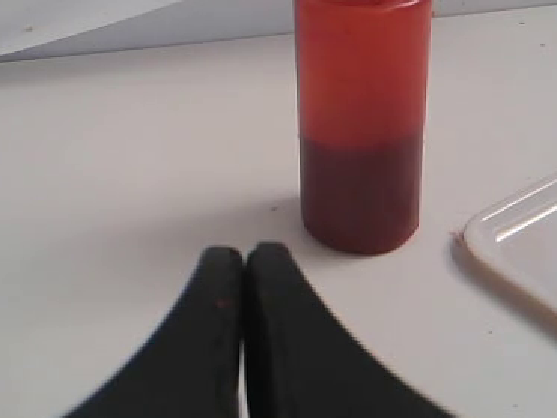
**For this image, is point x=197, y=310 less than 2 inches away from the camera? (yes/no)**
no

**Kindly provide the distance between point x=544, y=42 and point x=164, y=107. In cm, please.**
32.4

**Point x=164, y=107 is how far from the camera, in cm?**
56.5

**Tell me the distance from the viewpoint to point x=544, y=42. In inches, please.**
24.8

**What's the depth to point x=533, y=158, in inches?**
19.1

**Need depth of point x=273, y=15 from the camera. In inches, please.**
25.8

